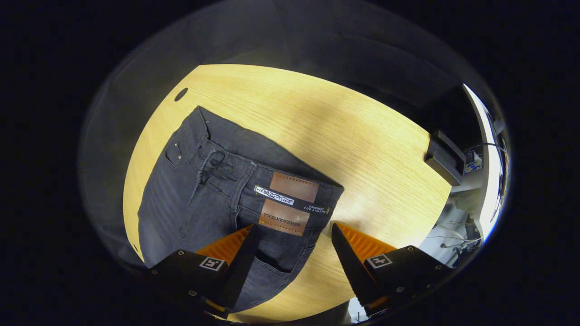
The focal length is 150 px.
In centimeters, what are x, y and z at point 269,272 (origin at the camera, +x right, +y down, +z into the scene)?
(-2.3, 13.6, 12.3)

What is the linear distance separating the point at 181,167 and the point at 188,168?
2.2cm

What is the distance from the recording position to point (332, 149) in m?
0.167

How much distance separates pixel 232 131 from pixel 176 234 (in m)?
0.216

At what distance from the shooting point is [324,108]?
0.183 meters

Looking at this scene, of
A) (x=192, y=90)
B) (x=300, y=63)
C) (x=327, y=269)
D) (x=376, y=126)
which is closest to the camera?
(x=327, y=269)

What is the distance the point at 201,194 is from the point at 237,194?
63 mm

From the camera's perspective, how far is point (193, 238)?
14.9cm

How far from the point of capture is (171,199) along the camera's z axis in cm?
17.9

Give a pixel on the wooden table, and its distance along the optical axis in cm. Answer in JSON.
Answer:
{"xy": [344, 131], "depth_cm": 16.9}

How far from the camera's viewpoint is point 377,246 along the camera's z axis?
84 mm

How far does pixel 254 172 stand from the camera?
0.500 feet

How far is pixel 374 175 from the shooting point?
5.89 inches

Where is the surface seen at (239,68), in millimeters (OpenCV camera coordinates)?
(-125, -274, 262)

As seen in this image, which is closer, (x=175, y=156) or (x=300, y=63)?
(x=175, y=156)

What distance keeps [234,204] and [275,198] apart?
5.3 centimetres

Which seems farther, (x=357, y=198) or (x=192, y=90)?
(x=192, y=90)

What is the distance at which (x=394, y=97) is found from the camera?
0.295m
